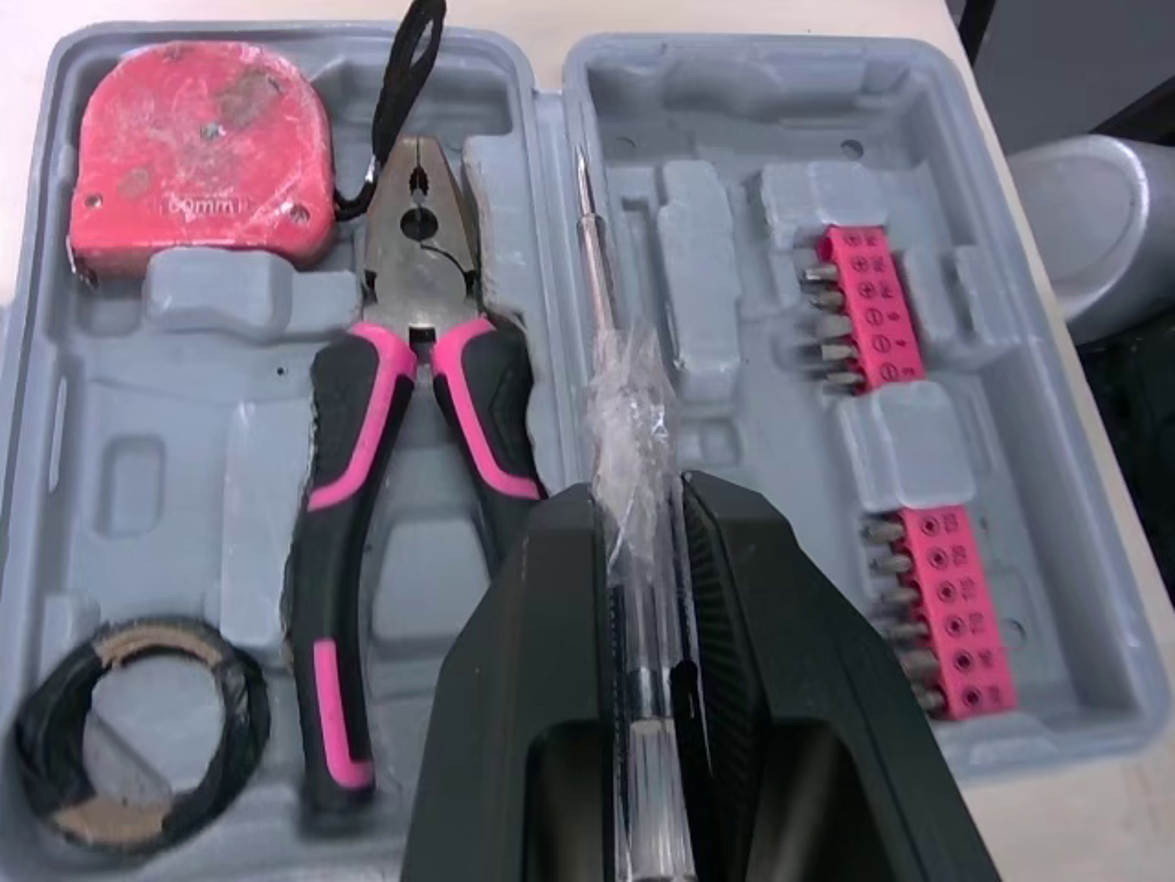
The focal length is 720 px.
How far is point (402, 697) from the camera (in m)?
0.15
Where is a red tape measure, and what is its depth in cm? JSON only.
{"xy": [199, 157], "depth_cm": 17.4}
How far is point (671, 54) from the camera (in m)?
0.20
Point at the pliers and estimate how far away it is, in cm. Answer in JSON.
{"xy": [414, 350], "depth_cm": 17.2}
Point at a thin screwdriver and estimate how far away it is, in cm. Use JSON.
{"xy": [595, 278], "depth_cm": 13.5}
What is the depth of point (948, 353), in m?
0.19
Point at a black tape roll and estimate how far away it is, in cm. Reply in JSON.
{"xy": [138, 735], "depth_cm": 14.5}
